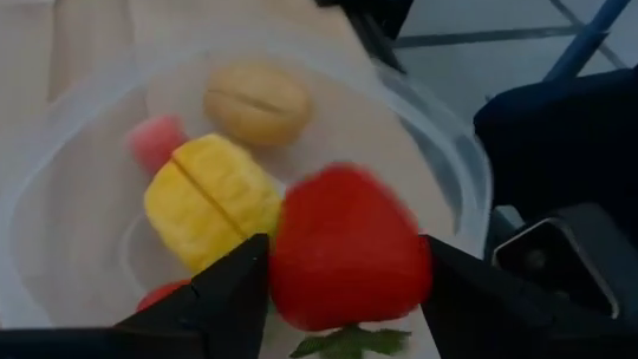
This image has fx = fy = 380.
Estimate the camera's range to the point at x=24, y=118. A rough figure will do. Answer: 20cm
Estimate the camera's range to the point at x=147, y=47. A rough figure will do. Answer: 25cm
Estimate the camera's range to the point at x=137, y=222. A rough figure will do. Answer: 18cm
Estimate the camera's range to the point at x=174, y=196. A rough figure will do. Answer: 14cm
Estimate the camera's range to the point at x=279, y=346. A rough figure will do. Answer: 16cm
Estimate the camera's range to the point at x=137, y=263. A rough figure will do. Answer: 17cm
